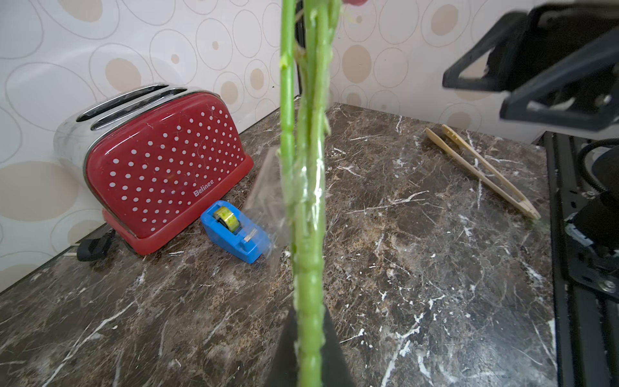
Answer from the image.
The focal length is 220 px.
Could you tell me how far apart the red polka-dot toaster at x=151, y=148 and the blue tape dispenser at x=233, y=231 really are? Measure in cm. Roughly is fine. -> 17 centimeters
How much does the blue tape dispenser at x=233, y=231 measure along its longest side? Measure in cm. Roughly is fine. -> 12 centimeters
